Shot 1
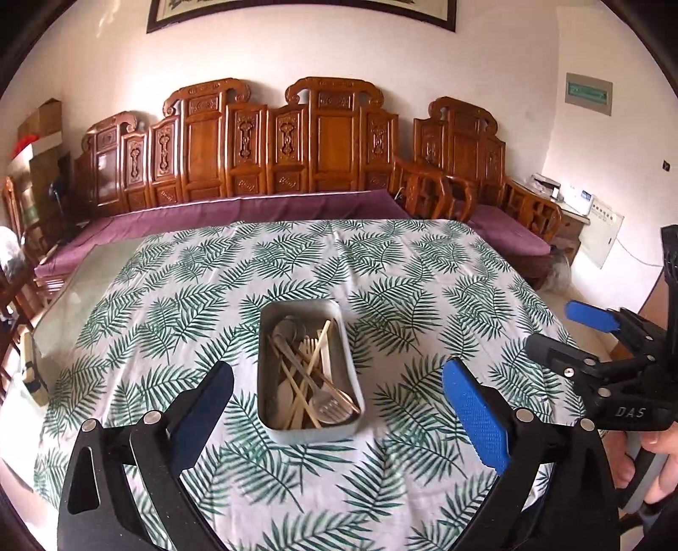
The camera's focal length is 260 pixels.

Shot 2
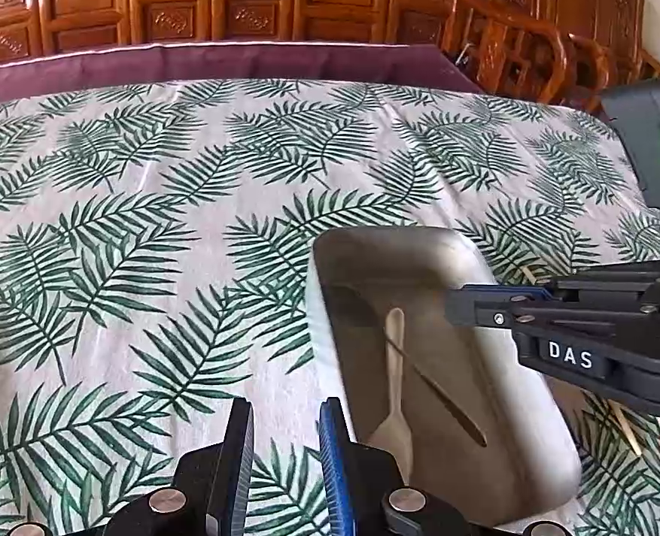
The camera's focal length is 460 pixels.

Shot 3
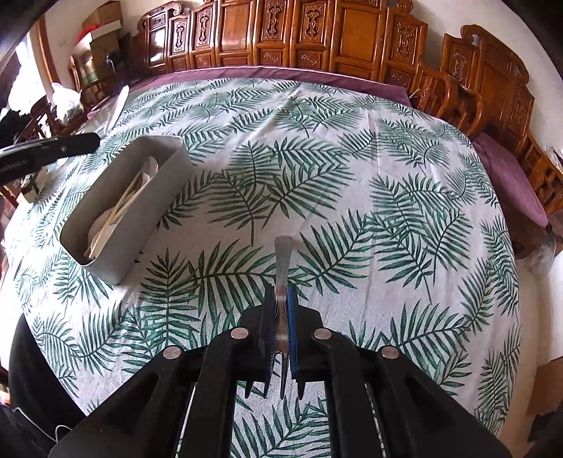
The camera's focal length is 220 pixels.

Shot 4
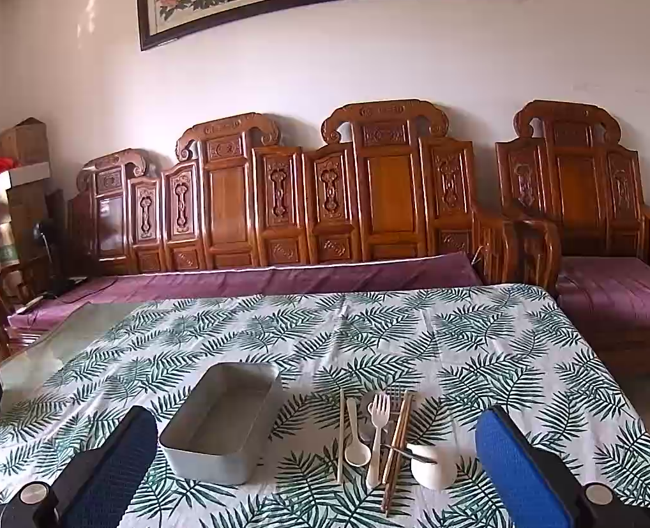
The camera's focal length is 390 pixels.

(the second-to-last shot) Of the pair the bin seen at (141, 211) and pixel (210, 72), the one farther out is pixel (210, 72).
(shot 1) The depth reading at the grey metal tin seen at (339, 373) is thirty-six centimetres.
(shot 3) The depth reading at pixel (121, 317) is eighteen centimetres.
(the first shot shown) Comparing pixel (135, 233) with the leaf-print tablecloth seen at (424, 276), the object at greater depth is pixel (135, 233).
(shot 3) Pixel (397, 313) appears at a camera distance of eighteen centimetres.
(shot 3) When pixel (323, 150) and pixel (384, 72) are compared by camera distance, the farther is pixel (384, 72).
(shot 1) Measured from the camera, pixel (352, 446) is twenty-eight centimetres away.
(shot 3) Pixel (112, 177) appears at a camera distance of twenty-five centimetres.
